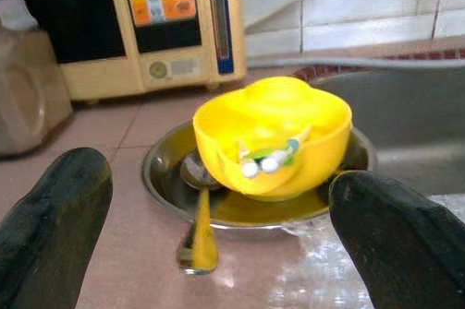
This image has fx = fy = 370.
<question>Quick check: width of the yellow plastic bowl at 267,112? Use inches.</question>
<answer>4 inches</answer>
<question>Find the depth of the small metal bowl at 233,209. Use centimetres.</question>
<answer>26 centimetres</answer>
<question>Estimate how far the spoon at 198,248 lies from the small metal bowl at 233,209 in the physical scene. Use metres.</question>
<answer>0.09 metres</answer>
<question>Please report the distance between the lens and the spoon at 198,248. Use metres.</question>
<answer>0.18 metres</answer>
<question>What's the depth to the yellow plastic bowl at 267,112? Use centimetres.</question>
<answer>31 centimetres</answer>
